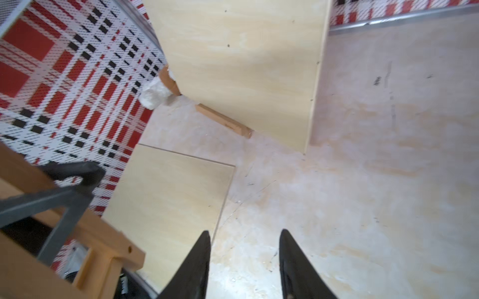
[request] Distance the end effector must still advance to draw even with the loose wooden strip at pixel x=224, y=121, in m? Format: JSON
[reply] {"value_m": 0.345}
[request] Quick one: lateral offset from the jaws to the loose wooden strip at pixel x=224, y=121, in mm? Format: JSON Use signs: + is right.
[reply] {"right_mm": -47}
